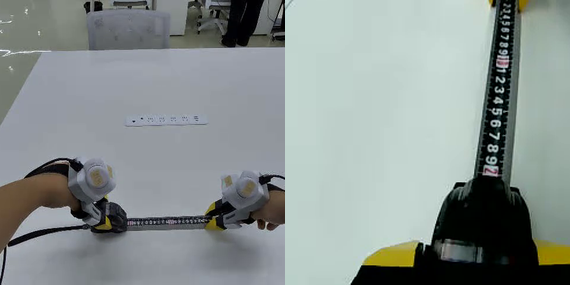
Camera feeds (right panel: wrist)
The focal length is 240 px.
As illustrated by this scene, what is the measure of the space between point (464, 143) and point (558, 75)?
0.356ft

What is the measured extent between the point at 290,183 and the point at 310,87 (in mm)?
109

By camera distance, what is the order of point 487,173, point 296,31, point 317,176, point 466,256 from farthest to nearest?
1. point 296,31
2. point 317,176
3. point 487,173
4. point 466,256

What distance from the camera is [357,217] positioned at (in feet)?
0.637

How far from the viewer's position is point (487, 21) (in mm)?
235

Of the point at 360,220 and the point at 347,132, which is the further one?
the point at 347,132

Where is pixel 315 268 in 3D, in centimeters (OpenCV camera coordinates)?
(-10.9, 11.3, 18.7)

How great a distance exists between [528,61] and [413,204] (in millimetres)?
164

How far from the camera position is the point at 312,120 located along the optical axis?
0.240 metres

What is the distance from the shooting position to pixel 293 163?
228 mm

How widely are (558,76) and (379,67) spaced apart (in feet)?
0.581

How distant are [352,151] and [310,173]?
5.2 centimetres

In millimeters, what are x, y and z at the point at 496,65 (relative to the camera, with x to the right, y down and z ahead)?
(60, -69, 204)

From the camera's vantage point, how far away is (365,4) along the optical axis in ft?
0.963

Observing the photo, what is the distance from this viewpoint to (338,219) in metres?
0.197

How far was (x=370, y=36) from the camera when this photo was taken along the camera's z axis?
0.865 ft

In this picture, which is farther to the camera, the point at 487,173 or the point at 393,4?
the point at 393,4

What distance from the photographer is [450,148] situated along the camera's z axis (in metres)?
0.196

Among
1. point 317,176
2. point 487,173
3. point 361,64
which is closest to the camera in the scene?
point 487,173

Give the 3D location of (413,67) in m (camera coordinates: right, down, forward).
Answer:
(-0.015, -0.072, 0.232)

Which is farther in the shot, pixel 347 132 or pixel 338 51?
pixel 338 51

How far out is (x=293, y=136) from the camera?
239 mm

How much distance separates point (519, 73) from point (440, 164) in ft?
0.358
